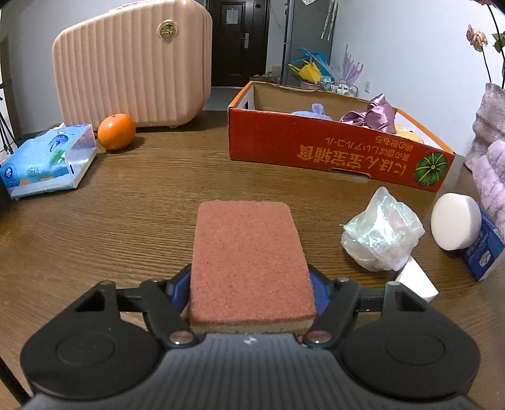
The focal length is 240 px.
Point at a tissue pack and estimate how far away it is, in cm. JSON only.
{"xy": [51, 161], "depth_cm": 20.4}
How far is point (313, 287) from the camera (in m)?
0.121
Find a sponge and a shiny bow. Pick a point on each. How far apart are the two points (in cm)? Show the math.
Sponge: pixel (251, 284), depth ≈ 12.3 cm
Shiny bow: pixel (379, 117), depth ≈ 29.4 cm
Gap in the image plane ≈ 26.1 cm
Depth gap = 29.4 − 12.3 = 17.1 cm
Distance = √(gap in the image plane² + depth gap²) = √(26.1² + 17.1²) = 31.2 cm
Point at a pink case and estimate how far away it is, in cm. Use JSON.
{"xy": [114, 63], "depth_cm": 28.3}
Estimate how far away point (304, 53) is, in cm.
221.1
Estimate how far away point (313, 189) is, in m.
0.259
